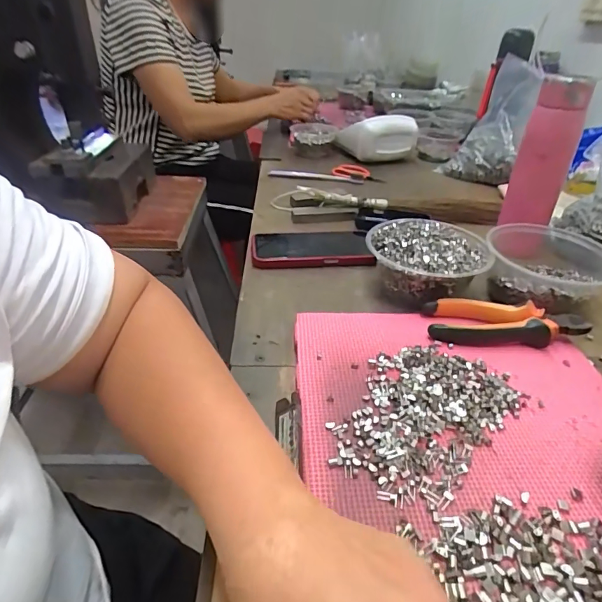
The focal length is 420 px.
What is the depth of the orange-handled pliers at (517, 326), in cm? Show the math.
Edges: (429, 325), (590, 331)
True span across the view ≈ 15.8 cm
Span in the image = √((590 - 429)² + (331 - 325)²) = 161 px
Depth = focal length · true span / span in the image = 420 · 15.8 / 161 = 41.2 cm
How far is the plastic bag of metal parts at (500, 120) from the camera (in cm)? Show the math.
Edges: (539, 67), (468, 181)
True span across the view ≈ 26.5 cm
Span in the image = √((539 - 468)² + (181 - 67)²) = 134 px
Depth = focal length · true span / span in the image = 420 · 26.5 / 134 = 83.1 cm
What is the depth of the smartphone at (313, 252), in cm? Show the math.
Edges: (250, 251), (368, 248)
True span across the view ≈ 15.9 cm
Span in the image = √((368 - 250)² + (251 - 248)²) = 118 px
Depth = focal length · true span / span in the image = 420 · 15.9 / 118 = 56.6 cm
